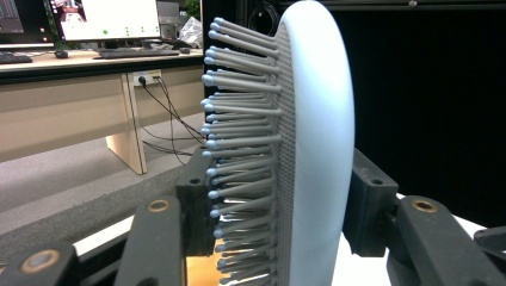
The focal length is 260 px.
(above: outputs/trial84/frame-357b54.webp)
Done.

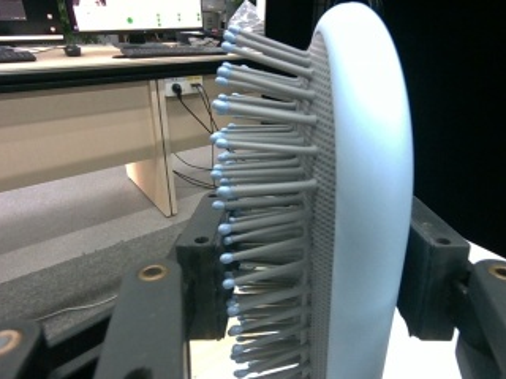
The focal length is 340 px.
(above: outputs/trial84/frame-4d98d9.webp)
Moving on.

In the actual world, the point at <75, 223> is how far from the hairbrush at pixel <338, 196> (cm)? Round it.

About 187 cm.

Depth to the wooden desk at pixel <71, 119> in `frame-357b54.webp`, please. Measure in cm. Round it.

Its depth is about 136 cm.

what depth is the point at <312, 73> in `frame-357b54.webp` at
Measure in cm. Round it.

7 cm.

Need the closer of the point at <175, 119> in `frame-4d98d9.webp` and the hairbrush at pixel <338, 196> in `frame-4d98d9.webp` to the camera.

The closer one is the hairbrush at pixel <338, 196> in `frame-4d98d9.webp`.

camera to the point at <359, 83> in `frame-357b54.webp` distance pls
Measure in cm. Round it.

It's roughly 110 cm from the lens.

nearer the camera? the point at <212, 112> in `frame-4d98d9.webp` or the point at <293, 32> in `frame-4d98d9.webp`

The point at <293, 32> in `frame-4d98d9.webp`, by the look of it.

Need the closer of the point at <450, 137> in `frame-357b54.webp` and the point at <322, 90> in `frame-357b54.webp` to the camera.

It looks like the point at <322, 90> in `frame-357b54.webp` is nearer.

